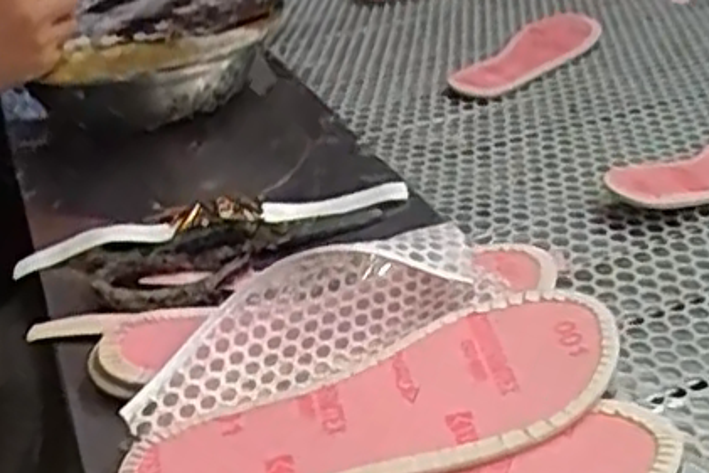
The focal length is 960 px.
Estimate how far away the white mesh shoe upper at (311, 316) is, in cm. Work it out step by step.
Edge pixels: (120, 413), (467, 240)
True size: about 20.2 cm
Size in the image = sqrt((467 - 120)^2 + (413 - 240)^2) = 388 px
Depth = focal length * true size / size in the image = 960 * 20.2 / 388 = 50.0 cm
